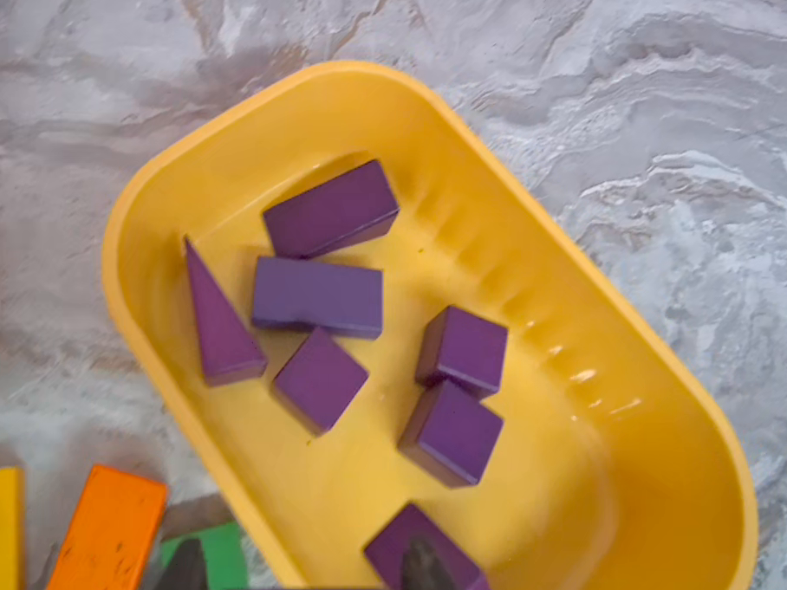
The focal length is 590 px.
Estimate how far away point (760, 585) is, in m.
0.265
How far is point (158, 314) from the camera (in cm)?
25.2
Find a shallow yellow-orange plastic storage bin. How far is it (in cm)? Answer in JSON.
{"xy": [604, 521], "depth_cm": 25.8}
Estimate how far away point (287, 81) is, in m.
0.251
